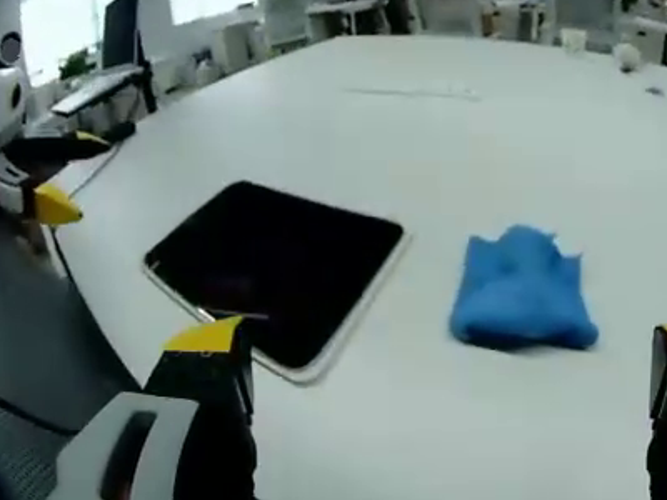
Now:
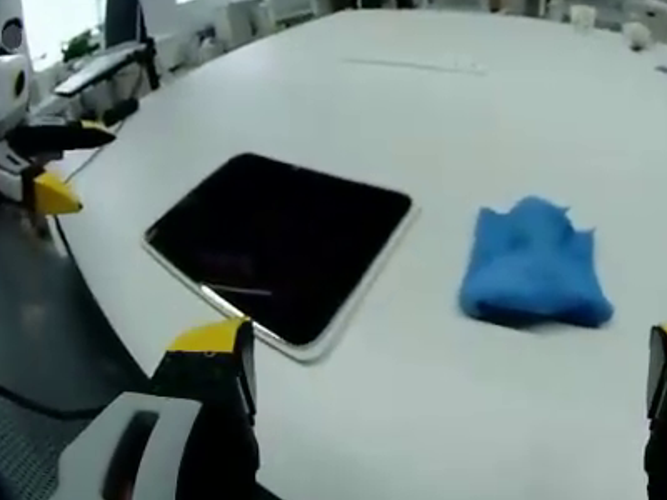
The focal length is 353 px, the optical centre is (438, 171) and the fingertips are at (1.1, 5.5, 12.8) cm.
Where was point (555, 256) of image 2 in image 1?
[544, 281]
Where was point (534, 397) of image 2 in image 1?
[524, 417]
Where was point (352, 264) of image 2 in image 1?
[347, 289]
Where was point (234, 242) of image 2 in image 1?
[231, 266]
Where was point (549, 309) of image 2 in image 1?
[537, 333]
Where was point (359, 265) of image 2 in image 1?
[354, 291]
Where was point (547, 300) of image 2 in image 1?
[536, 325]
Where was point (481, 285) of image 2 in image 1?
[471, 311]
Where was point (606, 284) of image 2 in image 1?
[592, 308]
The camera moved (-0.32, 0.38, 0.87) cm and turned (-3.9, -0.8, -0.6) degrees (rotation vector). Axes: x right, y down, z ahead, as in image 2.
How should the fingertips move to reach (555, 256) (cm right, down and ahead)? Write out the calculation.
In image 1: (544, 281)
Lens distortion: small
Corrected for the turn = (544, 281) rotated by (3.9, 0.8, 0.6) degrees = (546, 257)
Disparity in x = 546 − 555 = -9 px, too small to triangulate
Depth ≈ 21.6 cm
Right of the camera ≈ 7.6 cm
Down from the camera ≈ 5.6 cm
Offset = (right, down, depth) − fingertips = (7.6, 5.6, 21.6) − (1.1, 5.5, 12.8) = (6.5, 0.1, 8.8) cm
Between the fingers? no
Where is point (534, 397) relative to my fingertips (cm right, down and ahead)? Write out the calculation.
In image 1: (524, 417)
Lens distortion: too large to triangulate
Depth ≈ 15.7 cm
Right of the camera ≈ 5.2 cm
Down from the camera ≈ 12.3 cm
Offset = (right, down, depth) − fingertips = (5.2, 12.3, 15.7) − (1.1, 5.5, 12.8) = (4.1, 6.8, 2.9) cm
Between the fingers? no
